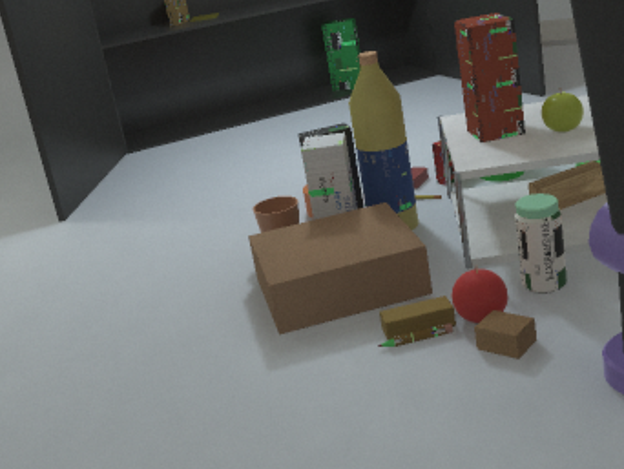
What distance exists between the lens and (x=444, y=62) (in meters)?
2.500

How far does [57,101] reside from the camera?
1954 millimetres

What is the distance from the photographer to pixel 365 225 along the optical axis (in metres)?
1.426

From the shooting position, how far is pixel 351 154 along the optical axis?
1.609 meters

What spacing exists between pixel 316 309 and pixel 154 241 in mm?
530

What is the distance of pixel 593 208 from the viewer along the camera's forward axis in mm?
1491

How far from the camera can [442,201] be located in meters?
1.672

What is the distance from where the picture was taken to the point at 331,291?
51.56 inches

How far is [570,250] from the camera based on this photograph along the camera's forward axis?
138.7 cm

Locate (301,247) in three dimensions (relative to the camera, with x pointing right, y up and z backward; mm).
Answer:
(-15, -19, -1391)

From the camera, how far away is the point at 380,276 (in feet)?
4.325

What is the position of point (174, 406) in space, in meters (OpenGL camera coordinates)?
(-0.175, -0.218, -1.194)

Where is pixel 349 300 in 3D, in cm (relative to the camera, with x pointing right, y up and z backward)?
(5.4, -9.4, -132.1)
